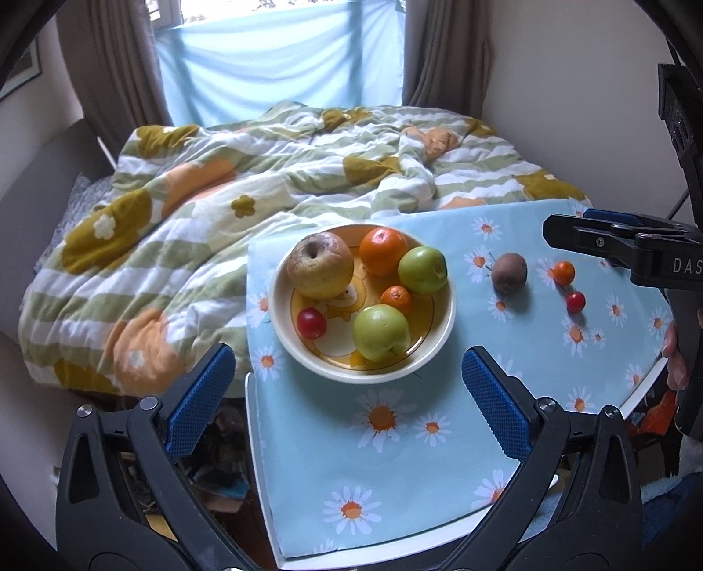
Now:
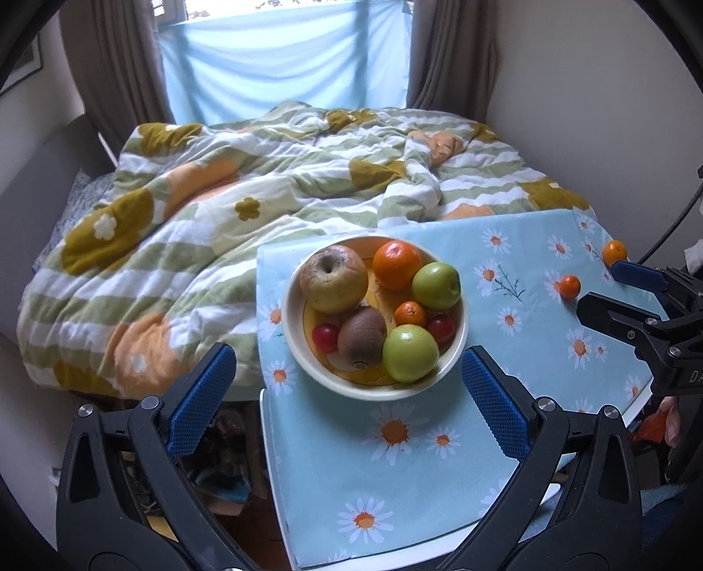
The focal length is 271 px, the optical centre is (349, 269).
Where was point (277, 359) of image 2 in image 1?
[265, 345]
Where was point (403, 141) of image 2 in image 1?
[397, 137]
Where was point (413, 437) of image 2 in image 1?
[401, 423]
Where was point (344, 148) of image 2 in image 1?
[339, 146]
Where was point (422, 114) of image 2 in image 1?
[417, 111]
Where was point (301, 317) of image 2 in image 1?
[289, 304]
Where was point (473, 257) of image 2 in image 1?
[463, 244]
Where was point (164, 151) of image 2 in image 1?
[162, 153]
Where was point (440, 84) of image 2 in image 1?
[434, 81]
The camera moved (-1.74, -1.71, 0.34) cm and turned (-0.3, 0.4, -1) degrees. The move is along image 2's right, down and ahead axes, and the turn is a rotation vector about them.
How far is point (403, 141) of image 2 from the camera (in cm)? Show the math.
Same point in image 1: (397, 137)
Lens distortion: too large to triangulate
Depth by eye ≈ 88.5 cm
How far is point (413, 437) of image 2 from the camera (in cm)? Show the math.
Same point in image 1: (401, 423)
Lens distortion: too large to triangulate
Depth by eye ≈ 22.4 cm
